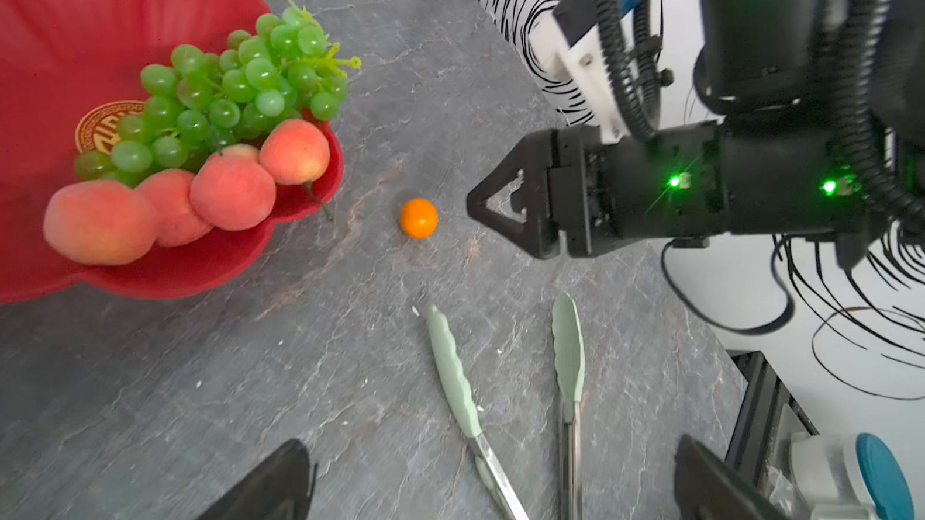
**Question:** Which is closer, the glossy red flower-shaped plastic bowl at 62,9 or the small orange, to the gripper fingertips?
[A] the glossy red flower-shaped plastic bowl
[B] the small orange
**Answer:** B

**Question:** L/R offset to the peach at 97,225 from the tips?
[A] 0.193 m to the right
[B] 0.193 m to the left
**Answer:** B

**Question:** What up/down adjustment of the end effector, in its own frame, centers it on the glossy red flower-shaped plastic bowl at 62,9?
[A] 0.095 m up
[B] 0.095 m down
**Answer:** A

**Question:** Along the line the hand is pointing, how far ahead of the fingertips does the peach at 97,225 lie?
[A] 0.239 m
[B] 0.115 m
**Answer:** B

